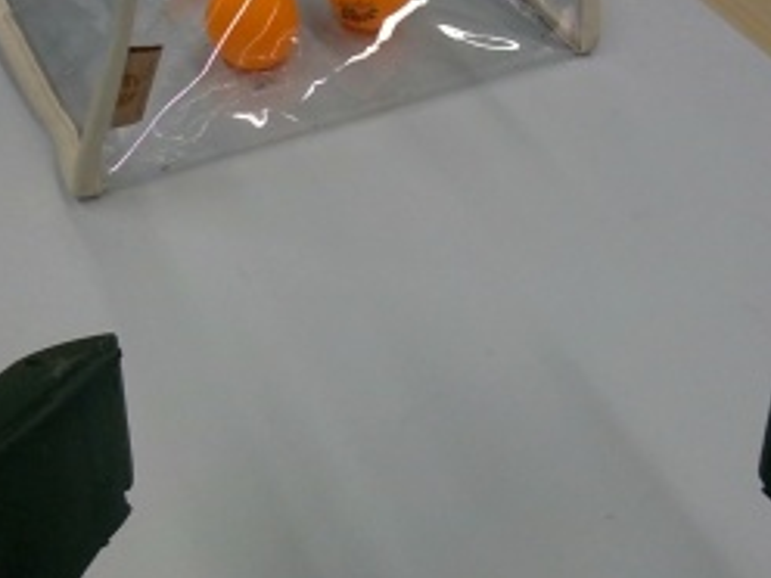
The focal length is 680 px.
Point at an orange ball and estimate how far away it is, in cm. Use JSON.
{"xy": [253, 26], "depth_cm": 28.3}
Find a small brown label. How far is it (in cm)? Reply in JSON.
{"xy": [144, 54], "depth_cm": 22.4}
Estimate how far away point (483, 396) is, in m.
0.226
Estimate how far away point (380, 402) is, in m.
0.221
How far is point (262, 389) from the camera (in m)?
0.219
